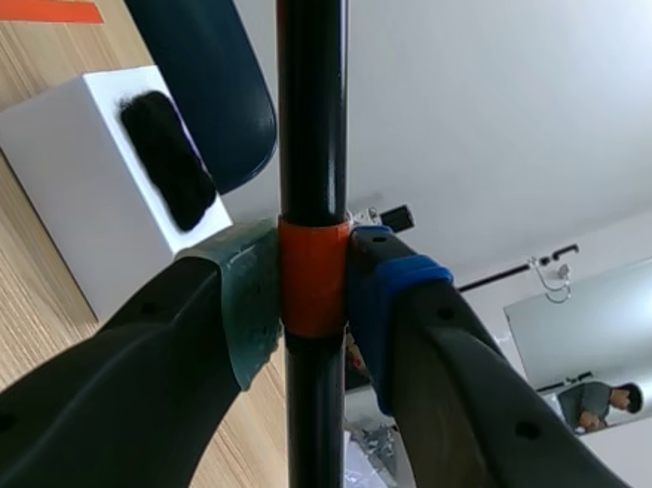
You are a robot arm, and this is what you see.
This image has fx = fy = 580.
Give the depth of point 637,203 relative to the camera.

2.4m

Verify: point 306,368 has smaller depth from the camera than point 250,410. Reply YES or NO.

YES

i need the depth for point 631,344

2.4m

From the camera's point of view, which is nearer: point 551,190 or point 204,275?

point 204,275

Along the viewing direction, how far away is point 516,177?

2.1m

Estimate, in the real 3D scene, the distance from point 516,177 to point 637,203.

0.7m

